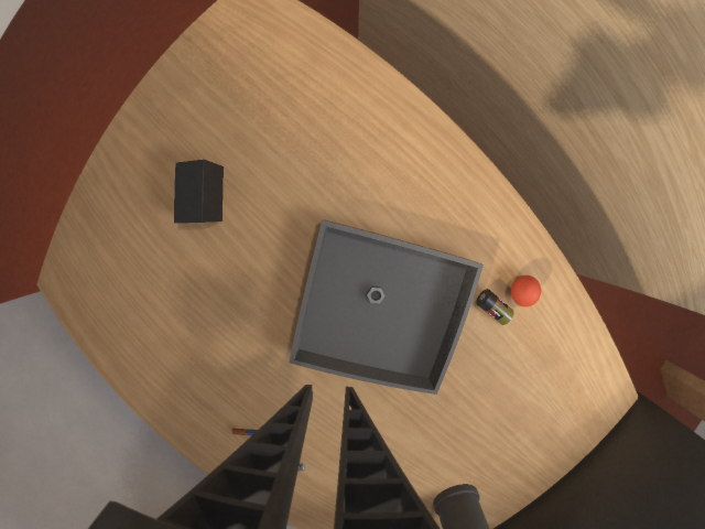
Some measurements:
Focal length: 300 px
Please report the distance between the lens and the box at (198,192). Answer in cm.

30.7cm.

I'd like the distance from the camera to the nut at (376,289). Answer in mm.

368mm.

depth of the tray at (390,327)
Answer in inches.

15.2in.

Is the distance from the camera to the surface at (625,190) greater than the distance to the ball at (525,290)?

Yes.

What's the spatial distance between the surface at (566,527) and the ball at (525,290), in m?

0.537m.

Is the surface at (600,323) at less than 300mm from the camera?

No.

